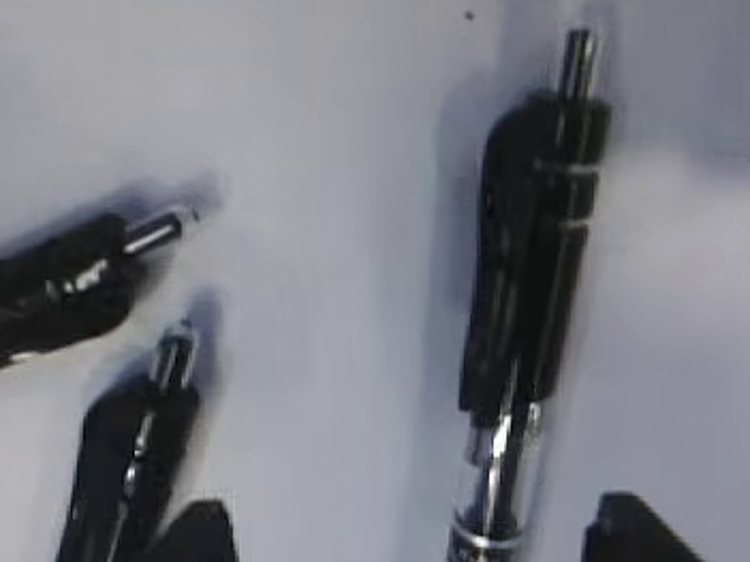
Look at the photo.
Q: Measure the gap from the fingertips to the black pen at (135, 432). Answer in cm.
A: 5.5 centimetres
